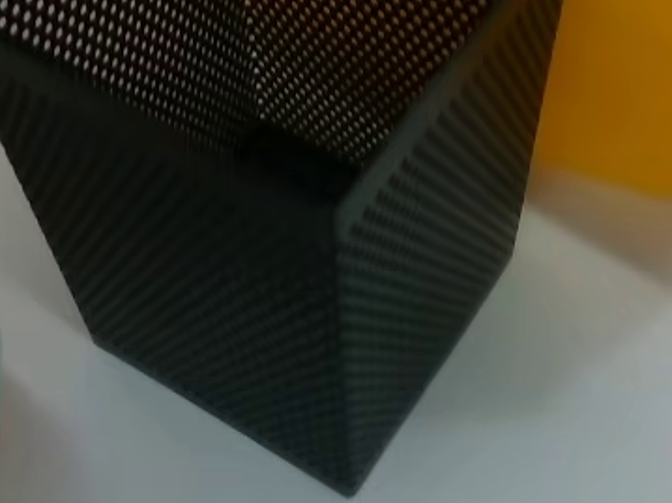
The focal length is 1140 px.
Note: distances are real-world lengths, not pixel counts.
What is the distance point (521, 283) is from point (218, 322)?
89 millimetres

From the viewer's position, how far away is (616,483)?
9.47 inches

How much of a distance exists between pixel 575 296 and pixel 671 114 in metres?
0.049

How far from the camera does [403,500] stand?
24.0 cm

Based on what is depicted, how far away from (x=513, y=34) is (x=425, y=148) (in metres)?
0.027

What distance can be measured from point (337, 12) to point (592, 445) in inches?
4.17

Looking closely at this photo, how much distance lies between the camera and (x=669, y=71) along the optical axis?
22.7 centimetres

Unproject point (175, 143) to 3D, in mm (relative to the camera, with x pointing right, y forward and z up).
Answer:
(-23, 159, 15)

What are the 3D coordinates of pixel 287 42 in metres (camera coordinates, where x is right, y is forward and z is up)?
(-0.011, 0.250, 0.046)

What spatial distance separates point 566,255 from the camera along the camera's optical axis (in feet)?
0.885

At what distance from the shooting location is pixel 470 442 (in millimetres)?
247

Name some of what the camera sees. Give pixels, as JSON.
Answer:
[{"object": "empty black pen holder", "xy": [268, 167]}]

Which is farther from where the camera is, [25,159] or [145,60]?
[145,60]

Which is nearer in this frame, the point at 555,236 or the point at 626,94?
the point at 626,94

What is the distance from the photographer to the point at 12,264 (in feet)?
0.900

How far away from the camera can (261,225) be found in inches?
6.45

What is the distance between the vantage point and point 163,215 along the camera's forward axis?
18.2cm
